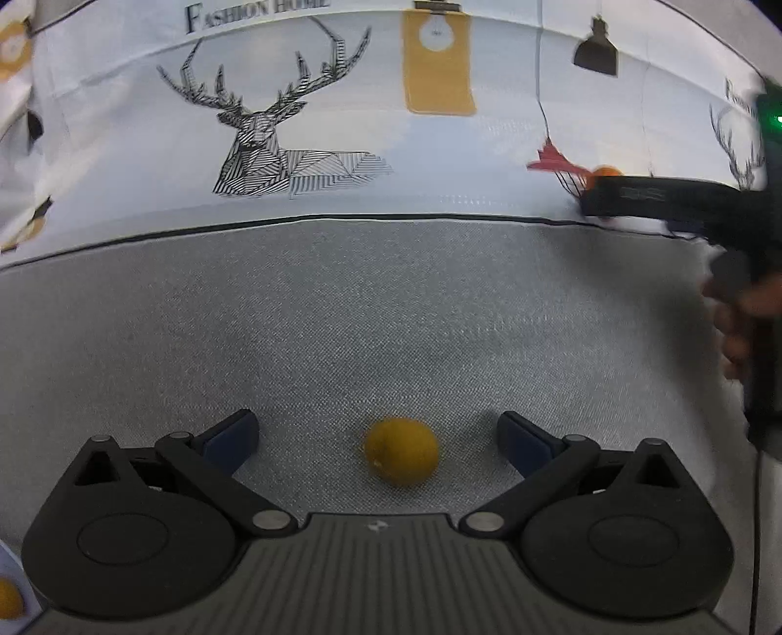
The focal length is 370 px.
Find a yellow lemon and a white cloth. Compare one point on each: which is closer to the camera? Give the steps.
Yellow lemon: at (401, 451), depth ≈ 12.5 cm
White cloth: at (440, 161), depth ≈ 24.3 cm
Comparison: 12.5 < 24.3
Closer to the camera: yellow lemon
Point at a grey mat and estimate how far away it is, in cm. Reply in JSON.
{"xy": [391, 317], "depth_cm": 17.3}
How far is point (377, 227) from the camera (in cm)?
20.5
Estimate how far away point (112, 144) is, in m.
0.244
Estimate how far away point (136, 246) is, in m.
0.192
